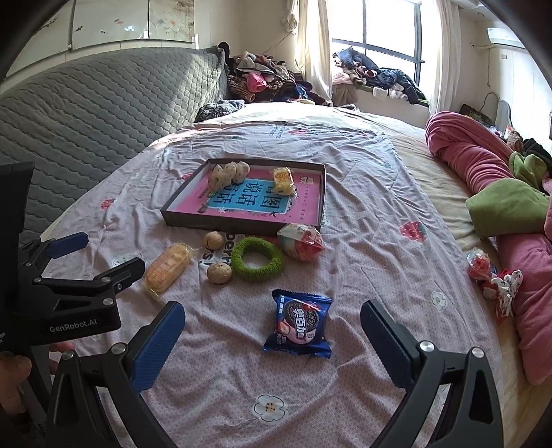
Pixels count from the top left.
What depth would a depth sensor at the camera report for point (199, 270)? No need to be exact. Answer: 30 cm.
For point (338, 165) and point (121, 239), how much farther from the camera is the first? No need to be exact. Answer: 18 cm.
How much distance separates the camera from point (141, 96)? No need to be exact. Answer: 69 cm.
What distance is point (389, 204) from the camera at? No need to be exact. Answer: 41 cm.
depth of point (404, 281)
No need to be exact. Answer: 26 cm.
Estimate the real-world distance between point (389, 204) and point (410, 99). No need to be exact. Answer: 270 cm.
